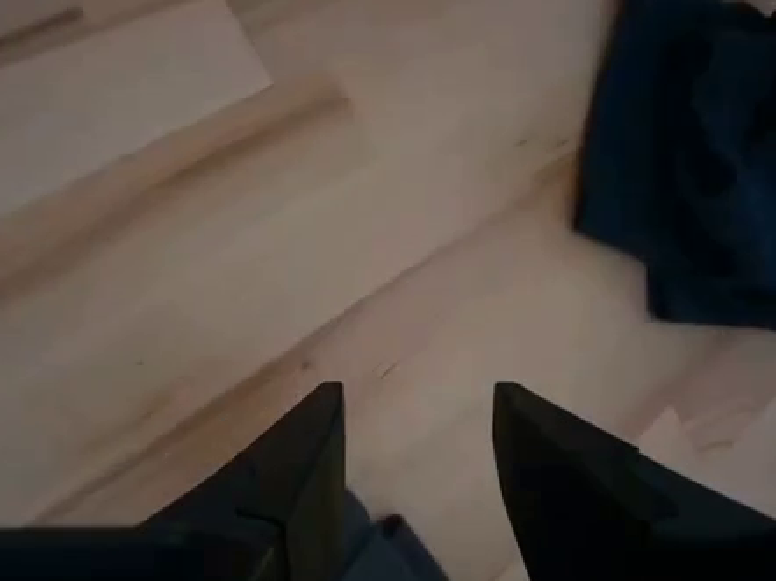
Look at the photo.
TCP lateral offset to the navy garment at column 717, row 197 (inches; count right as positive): 6
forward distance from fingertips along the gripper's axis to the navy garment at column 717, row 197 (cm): 19
